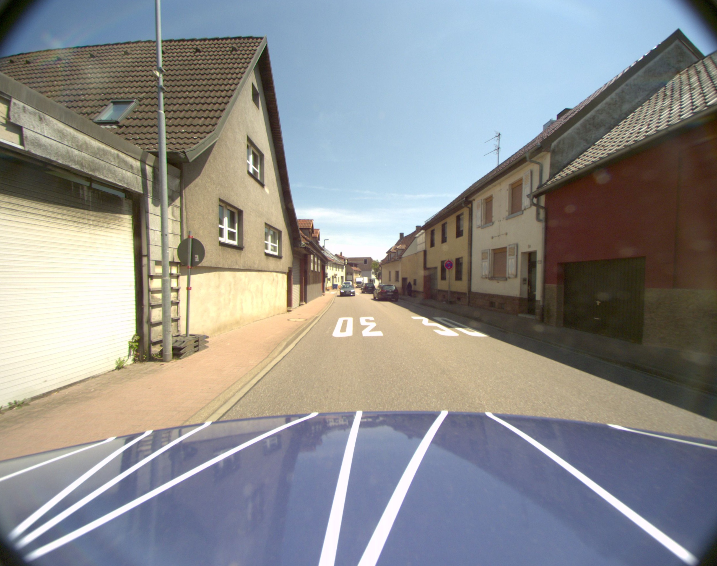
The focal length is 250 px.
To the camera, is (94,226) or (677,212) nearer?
(94,226)

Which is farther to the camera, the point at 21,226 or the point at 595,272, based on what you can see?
the point at 595,272

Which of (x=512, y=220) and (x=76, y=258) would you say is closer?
(x=76, y=258)

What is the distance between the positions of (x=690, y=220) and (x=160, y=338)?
11.0 metres

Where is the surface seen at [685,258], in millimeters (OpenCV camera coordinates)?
(6765, -571, 5232)

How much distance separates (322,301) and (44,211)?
57.3 feet

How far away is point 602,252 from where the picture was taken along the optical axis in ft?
22.7

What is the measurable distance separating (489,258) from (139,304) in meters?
13.2

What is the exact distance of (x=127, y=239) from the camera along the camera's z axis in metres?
4.42

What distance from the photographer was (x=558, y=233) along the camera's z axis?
831 cm

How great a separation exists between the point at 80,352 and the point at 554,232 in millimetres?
12032

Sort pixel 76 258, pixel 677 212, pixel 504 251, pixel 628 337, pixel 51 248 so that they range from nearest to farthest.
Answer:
1. pixel 51 248
2. pixel 76 258
3. pixel 677 212
4. pixel 628 337
5. pixel 504 251

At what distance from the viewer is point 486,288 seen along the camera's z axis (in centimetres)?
1292

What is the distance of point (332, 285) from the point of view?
59940 mm

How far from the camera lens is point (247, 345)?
6.47 metres

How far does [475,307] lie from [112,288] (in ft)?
47.2

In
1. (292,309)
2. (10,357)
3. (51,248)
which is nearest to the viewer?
(10,357)

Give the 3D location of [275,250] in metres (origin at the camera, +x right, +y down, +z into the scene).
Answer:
(-3.83, -1.61, 11.43)

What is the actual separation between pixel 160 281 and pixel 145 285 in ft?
1.29

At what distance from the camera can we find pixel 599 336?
23.7 feet

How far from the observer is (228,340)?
6974 millimetres

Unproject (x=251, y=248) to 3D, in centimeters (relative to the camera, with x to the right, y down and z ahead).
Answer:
(-368, -125, 852)

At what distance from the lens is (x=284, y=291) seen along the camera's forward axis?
39.9 ft
